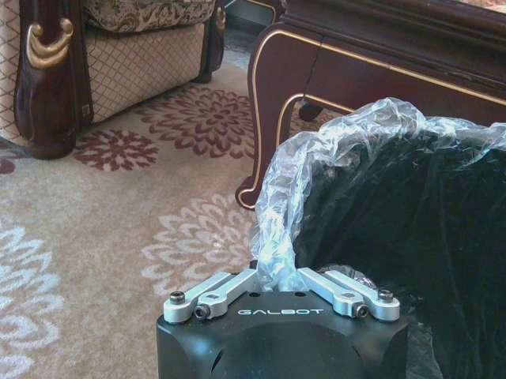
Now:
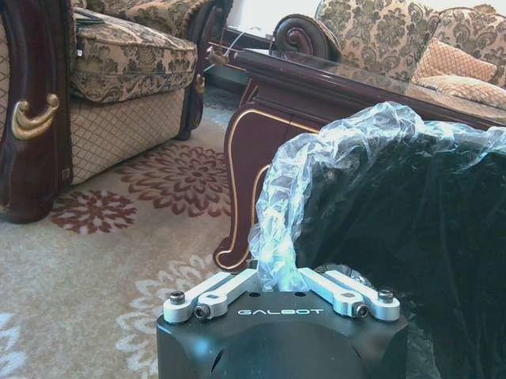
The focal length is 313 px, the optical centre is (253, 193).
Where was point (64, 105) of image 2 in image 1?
[79, 33]
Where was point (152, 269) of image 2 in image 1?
[175, 206]
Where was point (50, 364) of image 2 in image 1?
[82, 286]
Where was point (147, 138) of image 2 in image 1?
[166, 78]
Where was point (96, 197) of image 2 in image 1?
[117, 137]
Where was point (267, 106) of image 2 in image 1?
[296, 26]
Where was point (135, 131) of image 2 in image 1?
[154, 69]
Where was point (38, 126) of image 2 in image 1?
[53, 55]
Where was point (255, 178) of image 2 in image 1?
[281, 109]
